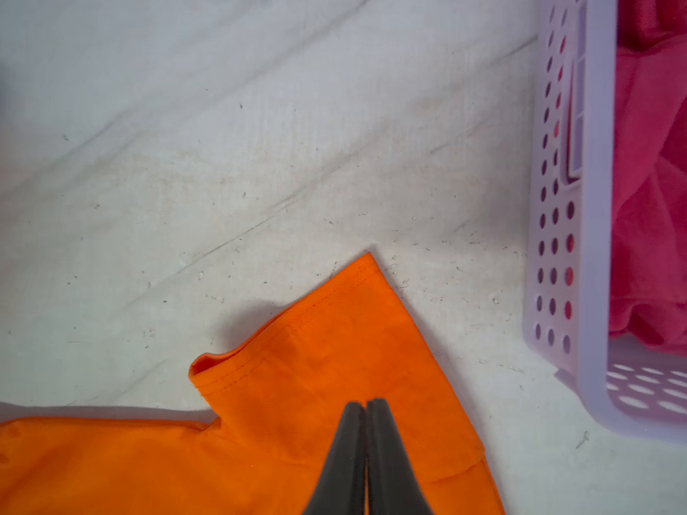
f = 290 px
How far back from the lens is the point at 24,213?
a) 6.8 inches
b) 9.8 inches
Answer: b)
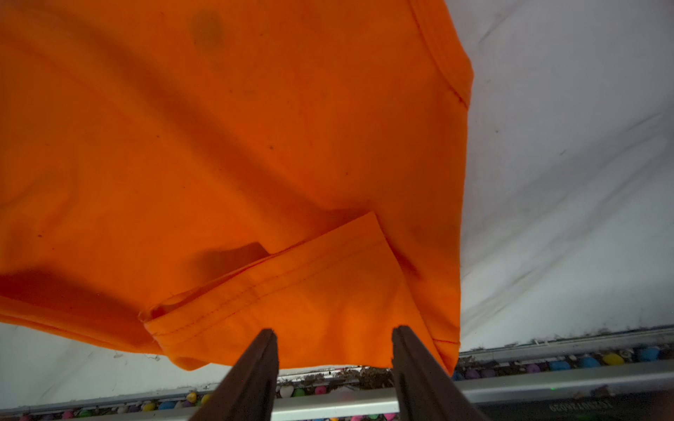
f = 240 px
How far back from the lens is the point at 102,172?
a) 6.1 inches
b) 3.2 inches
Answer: a)
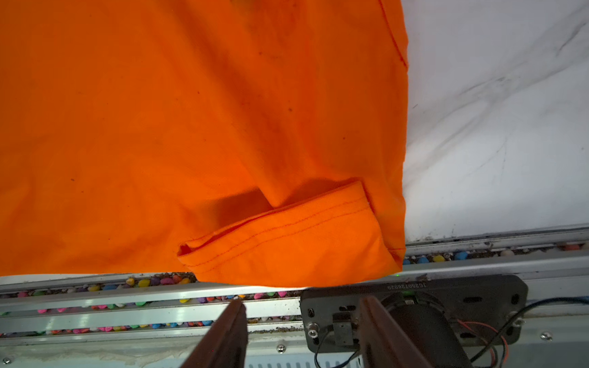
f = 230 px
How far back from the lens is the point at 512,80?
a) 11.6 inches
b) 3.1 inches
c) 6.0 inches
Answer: c)
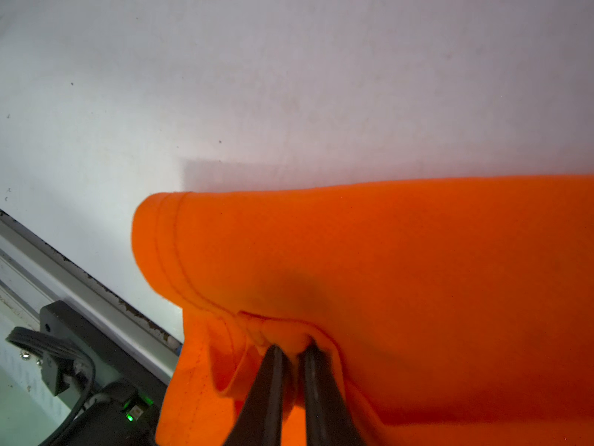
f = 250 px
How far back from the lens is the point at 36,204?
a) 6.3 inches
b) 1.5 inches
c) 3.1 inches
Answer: a)
